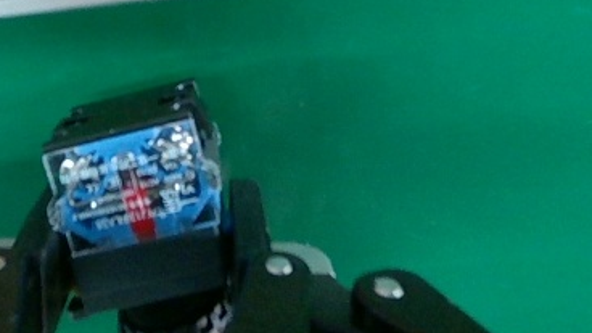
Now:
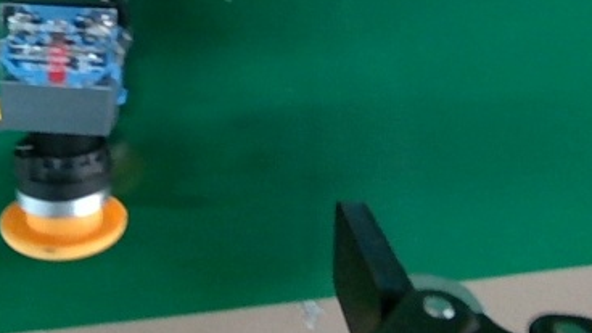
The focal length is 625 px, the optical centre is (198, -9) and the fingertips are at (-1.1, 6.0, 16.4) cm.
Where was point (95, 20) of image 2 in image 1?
[169, 139]
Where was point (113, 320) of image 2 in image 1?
out of view
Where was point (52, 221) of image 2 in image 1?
out of view
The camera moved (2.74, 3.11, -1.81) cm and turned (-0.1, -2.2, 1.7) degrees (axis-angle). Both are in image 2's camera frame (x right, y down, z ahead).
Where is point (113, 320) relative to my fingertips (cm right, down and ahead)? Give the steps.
Same point in image 1: out of view, so can't triangulate
Depth ≈ 21.5 cm
Right of the camera ≈ -3.0 cm
Down from the camera ≈ 11.5 cm
From the fingertips = (right, down, depth) - fingertips = (-3.0, 11.5, 21.5) - (-1.1, 6.0, 16.4) = (-1.9, 5.5, 5.1) cm
Is that point where the fingertips would close? no
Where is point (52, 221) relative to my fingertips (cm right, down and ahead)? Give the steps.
Same point in image 1: out of view, so can't triangulate
Depth ≈ 17.7 cm
Right of the camera = (x - centre x) · depth / focal length = (52 - 198) · 17.7 / 625 = -4.1 cm
Down from the camera = (y - centre y) · depth / focal length = (221 - (-9)) · 17.7 / 625 = 6.5 cm
From the fingertips = (right, down, depth) - fingertips = (-4.1, 6.5, 17.7) - (-1.1, 6.0, 16.4) = (-3.0, 0.5, 1.3) cm
Is that point where the fingertips would close? maybe
